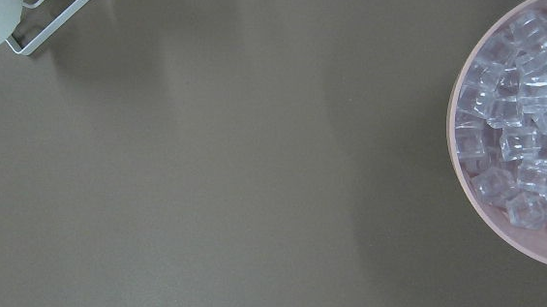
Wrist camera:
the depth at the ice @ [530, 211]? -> ~35.1 centimeters
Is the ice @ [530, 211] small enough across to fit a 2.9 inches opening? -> Yep
